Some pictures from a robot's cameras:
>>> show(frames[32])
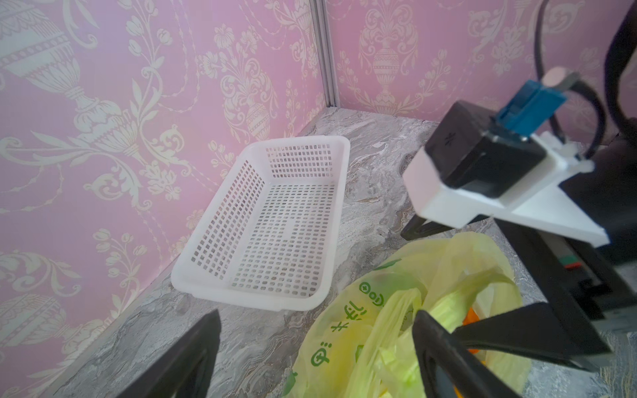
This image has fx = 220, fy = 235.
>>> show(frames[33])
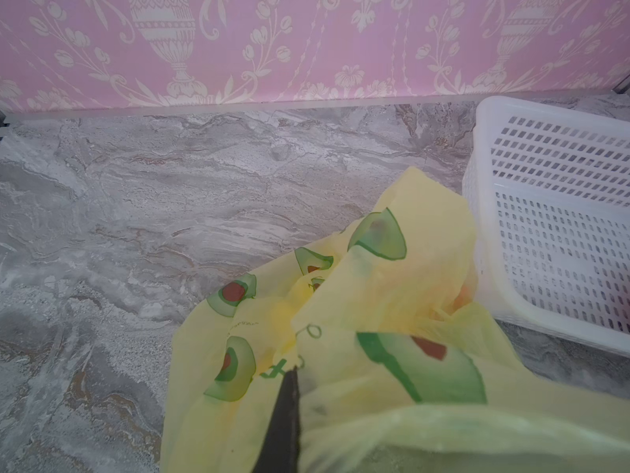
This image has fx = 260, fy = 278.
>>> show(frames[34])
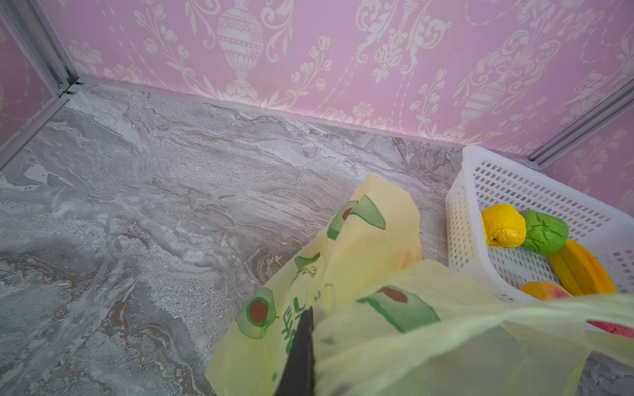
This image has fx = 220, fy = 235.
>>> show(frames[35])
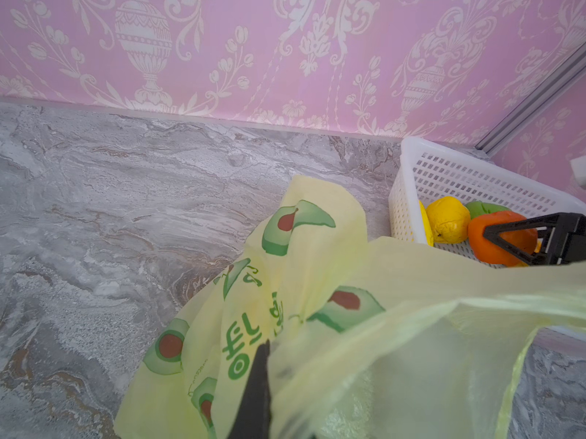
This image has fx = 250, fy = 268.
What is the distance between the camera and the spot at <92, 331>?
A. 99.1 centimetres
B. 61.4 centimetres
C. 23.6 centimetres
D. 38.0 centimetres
C

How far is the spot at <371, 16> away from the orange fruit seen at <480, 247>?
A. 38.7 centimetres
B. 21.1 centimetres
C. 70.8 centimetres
A

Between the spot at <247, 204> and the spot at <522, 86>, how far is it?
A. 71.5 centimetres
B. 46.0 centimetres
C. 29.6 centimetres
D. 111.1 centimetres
A

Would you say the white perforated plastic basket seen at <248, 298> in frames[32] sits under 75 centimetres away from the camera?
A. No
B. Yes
B

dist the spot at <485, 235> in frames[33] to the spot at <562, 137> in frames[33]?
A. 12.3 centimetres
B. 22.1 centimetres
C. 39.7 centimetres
B

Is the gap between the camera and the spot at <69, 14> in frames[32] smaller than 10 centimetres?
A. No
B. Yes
A

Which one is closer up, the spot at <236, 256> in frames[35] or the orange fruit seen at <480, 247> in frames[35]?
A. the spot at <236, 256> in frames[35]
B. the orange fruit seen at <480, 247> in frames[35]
A

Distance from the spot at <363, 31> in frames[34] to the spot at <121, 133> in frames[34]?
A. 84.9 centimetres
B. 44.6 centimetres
B

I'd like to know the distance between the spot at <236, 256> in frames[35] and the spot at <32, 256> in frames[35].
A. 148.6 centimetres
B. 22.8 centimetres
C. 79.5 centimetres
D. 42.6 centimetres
B

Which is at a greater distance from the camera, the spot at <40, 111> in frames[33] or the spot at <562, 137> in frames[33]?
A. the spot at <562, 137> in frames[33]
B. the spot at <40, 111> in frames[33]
B

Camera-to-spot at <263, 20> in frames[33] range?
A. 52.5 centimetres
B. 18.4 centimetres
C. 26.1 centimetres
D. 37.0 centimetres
D

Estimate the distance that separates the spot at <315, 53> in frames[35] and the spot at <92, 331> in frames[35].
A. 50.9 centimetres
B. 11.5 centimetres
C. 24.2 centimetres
A

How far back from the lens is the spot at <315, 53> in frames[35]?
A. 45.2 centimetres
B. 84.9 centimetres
A

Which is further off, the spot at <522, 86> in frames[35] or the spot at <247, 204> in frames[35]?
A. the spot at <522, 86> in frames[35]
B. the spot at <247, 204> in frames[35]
A

